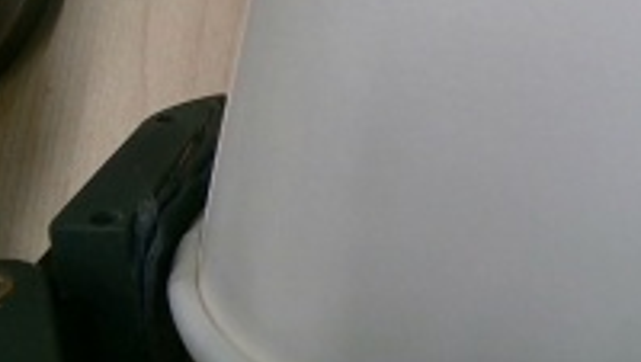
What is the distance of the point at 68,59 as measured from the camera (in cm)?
18.5

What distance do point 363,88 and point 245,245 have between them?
0.018 metres

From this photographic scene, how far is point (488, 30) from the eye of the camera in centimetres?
4.7

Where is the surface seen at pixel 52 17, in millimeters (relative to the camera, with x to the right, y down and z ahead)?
(-70, -43, 187)

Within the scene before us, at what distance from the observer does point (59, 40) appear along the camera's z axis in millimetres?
186

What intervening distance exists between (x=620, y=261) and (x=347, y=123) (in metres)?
0.022

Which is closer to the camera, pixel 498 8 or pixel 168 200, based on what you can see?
pixel 498 8

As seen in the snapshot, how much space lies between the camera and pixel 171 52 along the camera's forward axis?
0.186 m

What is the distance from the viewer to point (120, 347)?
6.4 cm

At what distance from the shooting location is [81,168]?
0.592 feet

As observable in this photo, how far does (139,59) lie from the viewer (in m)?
0.185

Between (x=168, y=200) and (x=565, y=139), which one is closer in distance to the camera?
(x=565, y=139)

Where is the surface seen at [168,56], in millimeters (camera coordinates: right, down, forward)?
(-39, -33, 186)

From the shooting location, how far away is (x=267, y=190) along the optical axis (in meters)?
0.057

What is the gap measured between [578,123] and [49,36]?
0.168m

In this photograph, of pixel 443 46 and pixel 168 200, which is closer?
pixel 443 46

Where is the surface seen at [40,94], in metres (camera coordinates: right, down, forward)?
(-0.071, -0.022, 0.184)

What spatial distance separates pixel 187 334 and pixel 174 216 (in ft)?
0.040

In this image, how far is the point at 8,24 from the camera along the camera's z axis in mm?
176

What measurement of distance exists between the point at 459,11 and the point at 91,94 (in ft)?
0.499
